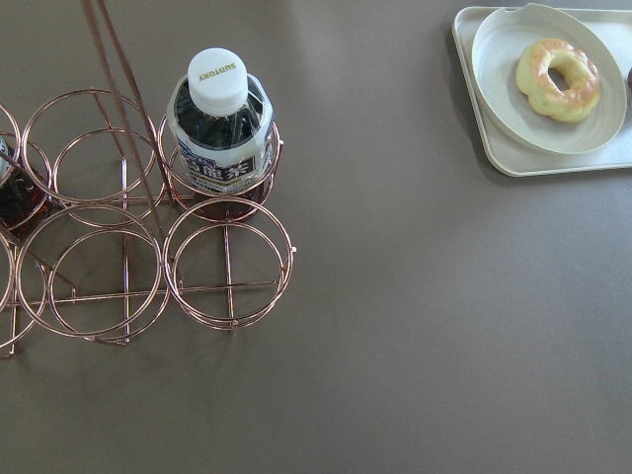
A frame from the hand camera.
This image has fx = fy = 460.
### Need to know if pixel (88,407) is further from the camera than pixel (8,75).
No.

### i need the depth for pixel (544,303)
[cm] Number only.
47.4

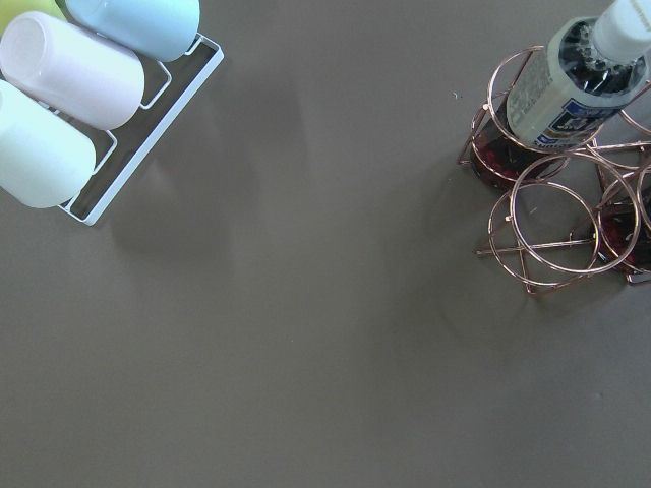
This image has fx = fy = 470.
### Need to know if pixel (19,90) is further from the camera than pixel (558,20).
No.

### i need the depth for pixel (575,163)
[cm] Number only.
44.6

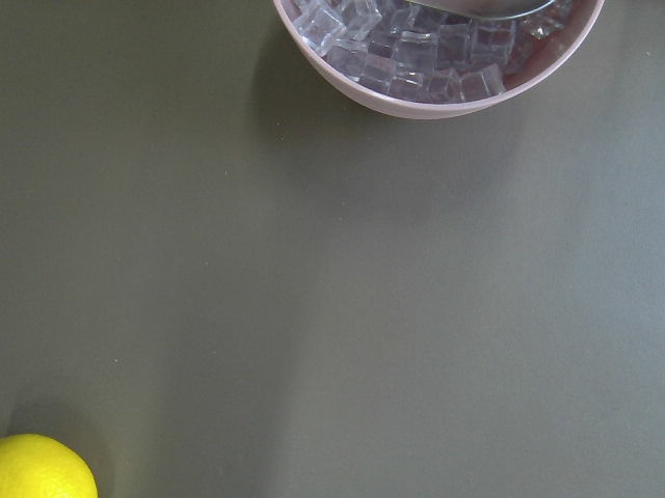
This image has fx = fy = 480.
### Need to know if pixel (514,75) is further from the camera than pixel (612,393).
No.

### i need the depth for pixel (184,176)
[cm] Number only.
35.7

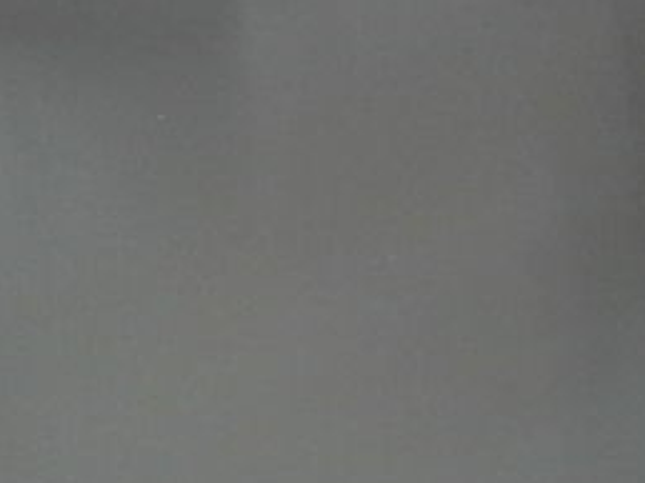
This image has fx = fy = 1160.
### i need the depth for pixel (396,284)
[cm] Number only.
43.6

